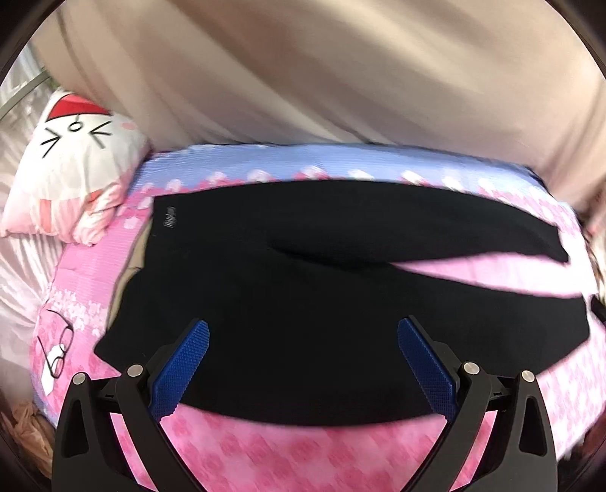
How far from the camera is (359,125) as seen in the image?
0.38m

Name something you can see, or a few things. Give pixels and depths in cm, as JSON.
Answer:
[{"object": "ribbed pink-and-blue fabric bedspread", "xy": [265, 450], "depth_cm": 19.3}]

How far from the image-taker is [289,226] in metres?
0.33

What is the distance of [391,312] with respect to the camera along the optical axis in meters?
0.27

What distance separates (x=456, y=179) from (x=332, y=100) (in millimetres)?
299

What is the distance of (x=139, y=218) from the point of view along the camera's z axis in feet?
1.30

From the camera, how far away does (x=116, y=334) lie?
256 mm

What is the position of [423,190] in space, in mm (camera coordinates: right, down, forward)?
(213, -114, 373)

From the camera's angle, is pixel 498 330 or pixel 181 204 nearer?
pixel 498 330

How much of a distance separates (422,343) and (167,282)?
33.2 cm

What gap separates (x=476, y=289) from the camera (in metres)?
0.27

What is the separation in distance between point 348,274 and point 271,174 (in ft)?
0.84

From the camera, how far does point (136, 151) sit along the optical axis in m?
0.42

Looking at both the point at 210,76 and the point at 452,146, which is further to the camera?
the point at 452,146

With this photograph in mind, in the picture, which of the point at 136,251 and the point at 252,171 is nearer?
the point at 136,251

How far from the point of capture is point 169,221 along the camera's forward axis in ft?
1.21

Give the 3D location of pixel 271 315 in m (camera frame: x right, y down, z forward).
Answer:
(-0.040, 0.074, 0.274)

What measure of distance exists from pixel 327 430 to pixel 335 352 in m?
0.10
